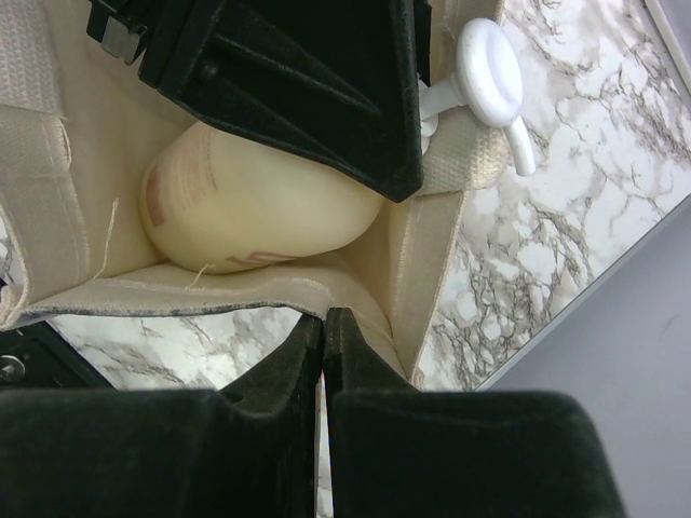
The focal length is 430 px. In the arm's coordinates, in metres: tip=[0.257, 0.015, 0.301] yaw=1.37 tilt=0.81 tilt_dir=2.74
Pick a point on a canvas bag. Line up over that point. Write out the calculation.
Canvas bag: at (84, 126)
Spot straight below the gripper: (276, 254)
Error right in the picture ≈ -0.083 m
Error up in the picture ≈ 0.066 m
Picture right, in the arm's axes = (cos(yaw), sin(yaw)) = (cos(1.37), sin(1.37)) = (0.199, 0.980)
Picture up, in the arm's axes = (-sin(yaw), cos(yaw)) = (-0.980, 0.199)
Move = error right × picture right + error up × picture up = -0.083 × (0.199, 0.980) + 0.066 × (-0.980, 0.199) = (-0.081, -0.068) m
Target = tip + move = (0.257, 0.015) + (-0.081, -0.068) = (0.176, -0.053) m
Distance to move = √((-0.081)² + (-0.068)²) = 0.106 m
Lined up before the move (within 0.02 m)? 0.106 ≥ 0.02, so no
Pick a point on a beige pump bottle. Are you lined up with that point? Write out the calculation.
Beige pump bottle: at (231, 204)
Spot straight below the gripper: (276, 254)
Error right in the picture ≈ -0.031 m
Error up in the picture ≈ 0.038 m
Picture right, in the arm's axes = (cos(yaw), sin(yaw)) = (cos(1.37), sin(1.37)) = (0.199, 0.980)
Picture up, in the arm's axes = (-sin(yaw), cos(yaw)) = (-0.980, 0.199)
Move = error right × picture right + error up × picture up = -0.031 × (0.199, 0.980) + 0.038 × (-0.980, 0.199) = (-0.043, -0.023) m
Target = tip + move = (0.257, 0.015) + (-0.043, -0.023) = (0.214, -0.008) m
Distance to move = √((-0.043)² + (-0.023)²) = 0.049 m
Lined up (within 0.02 m)? 0.049 ≥ 0.02, so no
